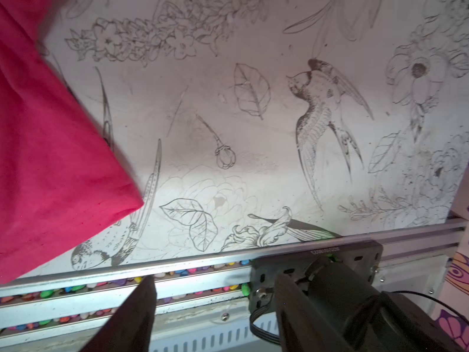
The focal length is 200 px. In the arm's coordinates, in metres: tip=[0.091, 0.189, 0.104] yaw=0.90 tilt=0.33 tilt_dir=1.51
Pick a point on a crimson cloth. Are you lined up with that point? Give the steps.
Crimson cloth: at (35, 186)
Where the gripper would land: (189, 201)
Gap right in the image ≈ -0.115 m
Gap up in the image ≈ 0.024 m
Image right, in the arm's axes = (cos(yaw), sin(yaw)) = (cos(0.90), sin(0.90)) = (0.622, 0.783)
Image up, in the arm's axes = (-sin(yaw), cos(yaw)) = (-0.783, 0.622)
Move = gap right × image right + gap up × image up = -0.115 × (0.622, 0.783) + 0.024 × (-0.783, 0.622) = (-0.090, -0.075) m
Target = tip + move = (0.091, 0.189) + (-0.090, -0.075) = (0.001, 0.114) m
Length of the move = √((-0.090)² + (-0.075)²) = 0.117 m
Lined up (within 0.02 m)? 0.117 ≥ 0.02, so no
